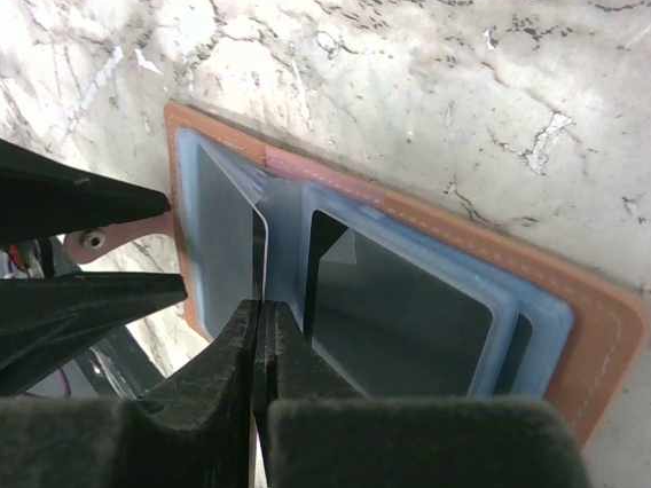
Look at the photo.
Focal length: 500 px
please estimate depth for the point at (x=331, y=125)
The depth is 0.133m.

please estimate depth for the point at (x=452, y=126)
The depth is 0.110m.

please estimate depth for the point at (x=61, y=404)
The depth is 0.032m.

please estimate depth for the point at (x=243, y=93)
The depth is 0.154m.

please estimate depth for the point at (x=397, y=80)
The depth is 0.115m.

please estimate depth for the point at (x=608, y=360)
The depth is 0.099m.

